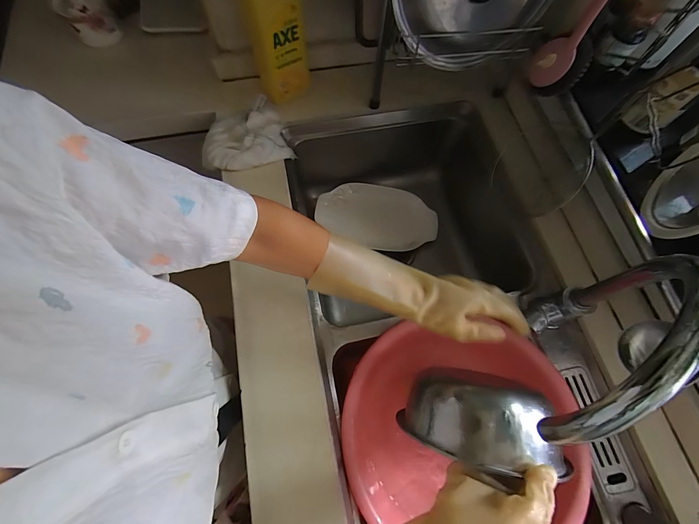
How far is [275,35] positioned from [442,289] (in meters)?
0.479

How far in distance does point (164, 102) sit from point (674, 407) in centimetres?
105.6

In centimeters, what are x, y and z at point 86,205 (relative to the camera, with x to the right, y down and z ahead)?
(-15.8, -3.4, 18.8)

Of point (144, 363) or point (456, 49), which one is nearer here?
point (144, 363)

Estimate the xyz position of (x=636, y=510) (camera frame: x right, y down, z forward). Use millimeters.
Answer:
(386, 335, 422)

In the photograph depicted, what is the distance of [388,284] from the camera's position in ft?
1.198

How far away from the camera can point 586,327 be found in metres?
0.482

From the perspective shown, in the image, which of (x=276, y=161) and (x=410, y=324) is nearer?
(x=410, y=324)

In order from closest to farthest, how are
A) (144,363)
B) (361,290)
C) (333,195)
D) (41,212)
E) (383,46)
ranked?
(41,212) → (144,363) → (361,290) → (383,46) → (333,195)

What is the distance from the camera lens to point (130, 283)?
0.781ft

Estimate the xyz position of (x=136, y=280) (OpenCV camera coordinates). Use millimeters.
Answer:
(-165, 14, 242)

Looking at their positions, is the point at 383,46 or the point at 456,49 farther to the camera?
the point at 383,46

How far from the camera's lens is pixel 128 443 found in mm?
239

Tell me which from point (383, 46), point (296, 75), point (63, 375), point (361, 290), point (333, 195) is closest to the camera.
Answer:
point (63, 375)

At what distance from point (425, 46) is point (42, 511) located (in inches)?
23.84

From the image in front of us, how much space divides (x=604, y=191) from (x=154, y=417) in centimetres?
65.1

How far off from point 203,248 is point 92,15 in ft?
2.216

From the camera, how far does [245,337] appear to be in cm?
45.8

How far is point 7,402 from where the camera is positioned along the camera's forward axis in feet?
0.531

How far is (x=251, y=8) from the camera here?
0.486 metres

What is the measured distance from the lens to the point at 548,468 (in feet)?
0.981

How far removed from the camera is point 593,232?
1.730ft

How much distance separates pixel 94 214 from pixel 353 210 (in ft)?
2.133
